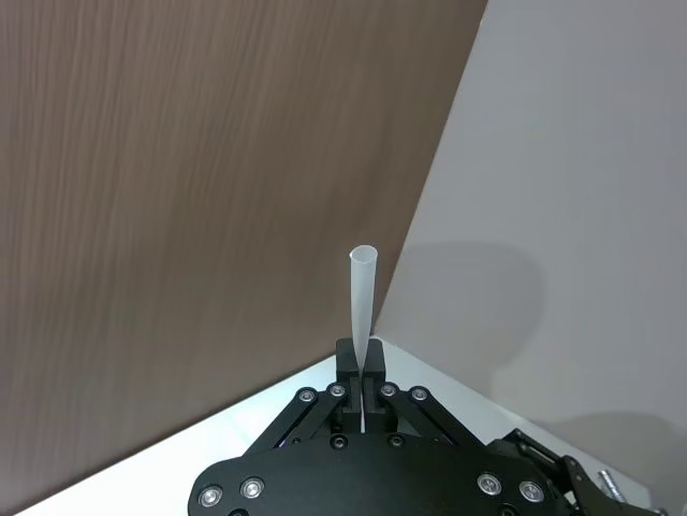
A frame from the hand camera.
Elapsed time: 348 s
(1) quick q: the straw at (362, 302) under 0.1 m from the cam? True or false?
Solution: False.
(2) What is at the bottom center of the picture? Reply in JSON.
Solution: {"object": "black robotic gripper"}
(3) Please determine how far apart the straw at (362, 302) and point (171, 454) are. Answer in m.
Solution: Approximately 0.387 m.
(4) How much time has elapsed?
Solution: The elapsed time is 348 s.
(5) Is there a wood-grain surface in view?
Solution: yes, there is
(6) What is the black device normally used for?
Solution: gripping and holding objects
